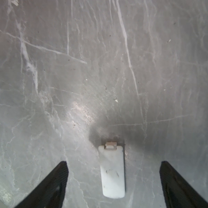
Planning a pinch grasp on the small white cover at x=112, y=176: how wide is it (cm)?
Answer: 2.5 centimeters
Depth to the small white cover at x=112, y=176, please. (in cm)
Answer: 12.2 centimeters
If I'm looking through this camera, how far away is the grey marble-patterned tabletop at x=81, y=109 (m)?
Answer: 0.123 meters
